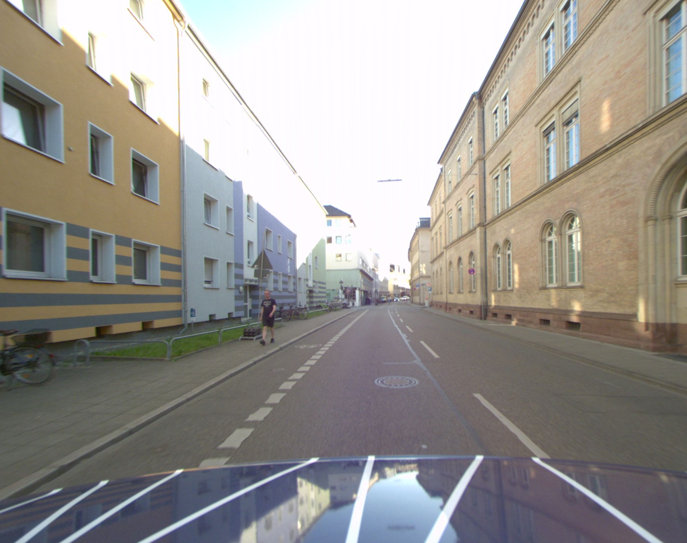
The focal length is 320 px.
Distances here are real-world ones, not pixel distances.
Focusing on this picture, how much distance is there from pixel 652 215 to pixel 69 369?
47.1 feet

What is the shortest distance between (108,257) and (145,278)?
6.41 feet

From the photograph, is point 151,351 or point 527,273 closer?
point 151,351

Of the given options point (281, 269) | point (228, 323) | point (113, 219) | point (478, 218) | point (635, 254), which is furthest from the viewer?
point (281, 269)

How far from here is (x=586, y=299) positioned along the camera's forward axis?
994 cm

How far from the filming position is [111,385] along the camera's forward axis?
6.26 m

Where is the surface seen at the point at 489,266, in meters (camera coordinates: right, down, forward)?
(9.01, -0.26, 18.77)

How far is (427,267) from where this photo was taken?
53.0 meters

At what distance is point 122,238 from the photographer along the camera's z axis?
10.0 m

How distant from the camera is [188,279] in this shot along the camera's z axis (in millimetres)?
13212

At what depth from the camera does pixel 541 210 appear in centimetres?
1290

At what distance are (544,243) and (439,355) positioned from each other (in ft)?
27.0

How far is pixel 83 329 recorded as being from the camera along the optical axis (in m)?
8.55

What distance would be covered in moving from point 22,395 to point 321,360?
5.53 metres

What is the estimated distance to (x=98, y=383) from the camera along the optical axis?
20.9 ft

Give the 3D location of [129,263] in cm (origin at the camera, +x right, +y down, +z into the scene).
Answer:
(-632, -20, 1031)

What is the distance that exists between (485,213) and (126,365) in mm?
18840

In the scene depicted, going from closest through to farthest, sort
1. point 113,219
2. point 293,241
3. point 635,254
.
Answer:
point 635,254 → point 113,219 → point 293,241

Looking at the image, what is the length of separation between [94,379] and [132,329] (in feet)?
12.1

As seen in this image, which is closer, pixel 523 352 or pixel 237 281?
pixel 523 352

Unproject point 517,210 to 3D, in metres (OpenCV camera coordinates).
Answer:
(8.55, -2.94, 15.08)

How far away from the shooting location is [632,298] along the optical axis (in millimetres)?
8066

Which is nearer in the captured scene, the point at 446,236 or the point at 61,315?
the point at 61,315
